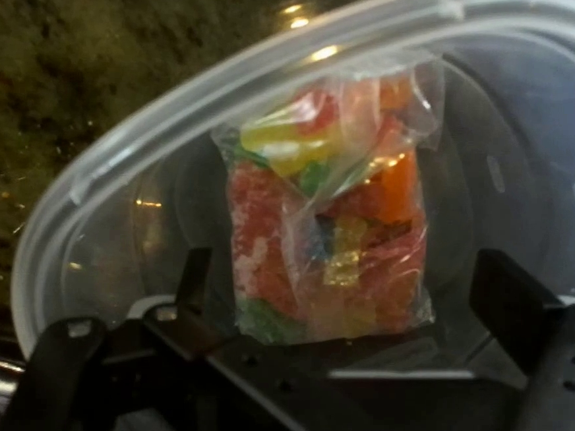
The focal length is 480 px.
the surface at (186, 339) vs the surface at (446, 333) nearer: The surface at (186, 339)
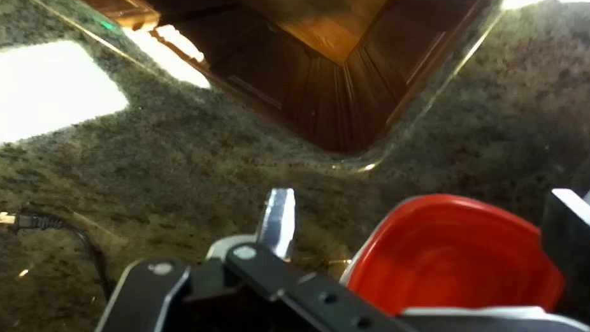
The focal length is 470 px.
the surface at (478, 315) vs the surface at (429, 102) nearer: The surface at (478, 315)
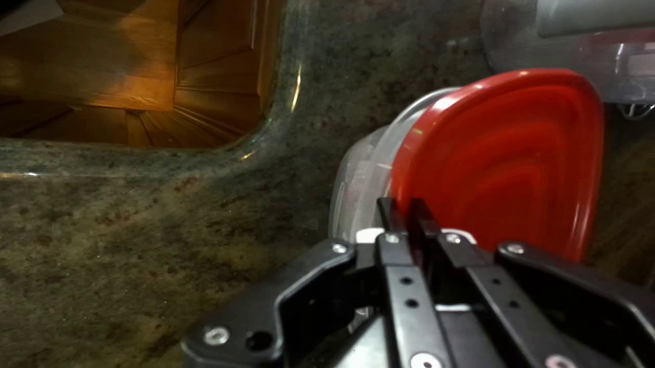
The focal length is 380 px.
the surface at (35, 170) vs the surface at (313, 106) nearer: The surface at (35, 170)
